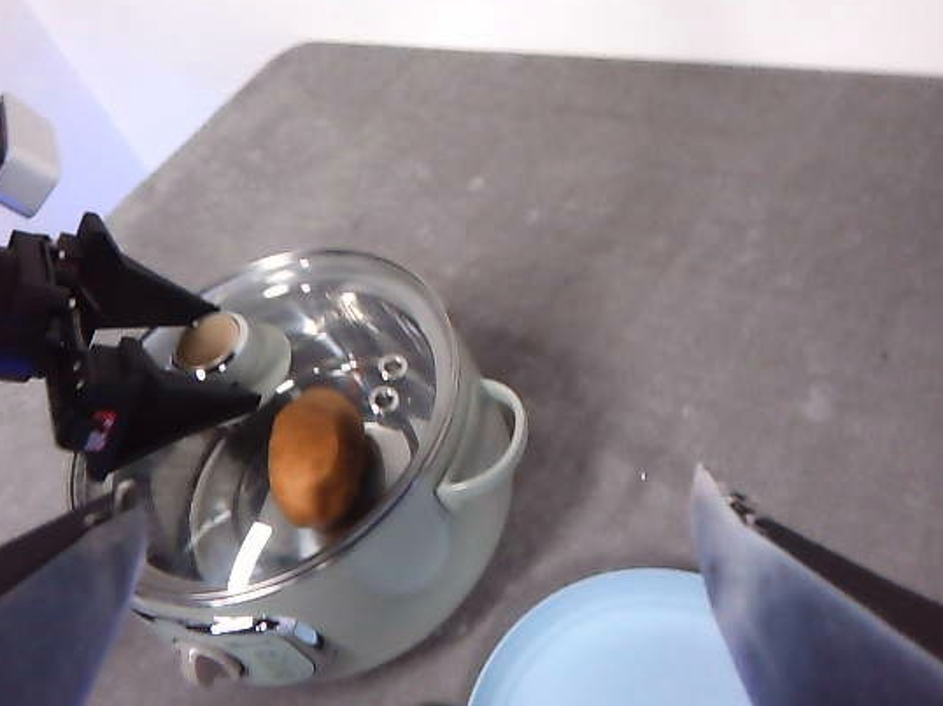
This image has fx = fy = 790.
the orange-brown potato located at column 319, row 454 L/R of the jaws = Left
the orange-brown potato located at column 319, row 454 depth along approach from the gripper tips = 29 centimeters
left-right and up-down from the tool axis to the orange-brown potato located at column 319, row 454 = Left: 6 centimeters and down: 15 centimeters
